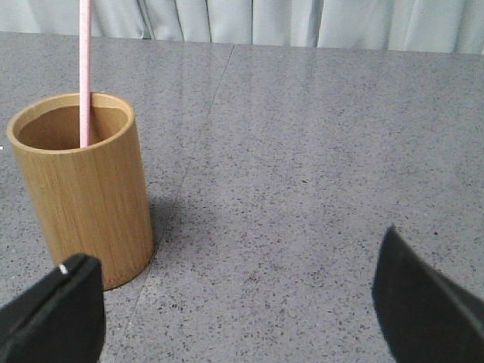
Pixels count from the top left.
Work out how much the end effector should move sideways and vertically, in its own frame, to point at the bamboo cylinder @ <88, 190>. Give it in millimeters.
Left: 94 millimeters / down: 46 millimeters

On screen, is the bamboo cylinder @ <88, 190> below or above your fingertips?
Above

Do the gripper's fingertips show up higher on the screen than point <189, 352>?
Yes

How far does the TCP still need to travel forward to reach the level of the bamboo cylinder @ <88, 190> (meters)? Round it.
0.16 meters

